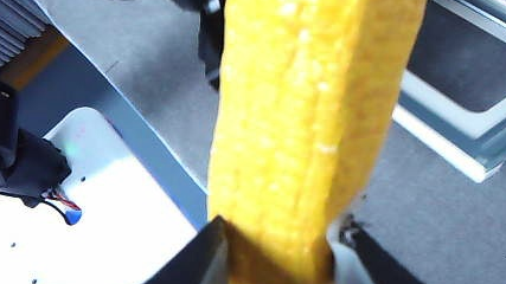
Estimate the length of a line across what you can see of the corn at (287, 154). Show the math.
Real size ≈ 3.5 cm
Edge pixels: (214, 132), (368, 178)
Apparent size = √((368 - 214)² + (178 - 132)²) = 161 px
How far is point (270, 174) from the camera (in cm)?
11.1
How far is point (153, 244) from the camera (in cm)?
49.0
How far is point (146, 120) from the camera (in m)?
0.55
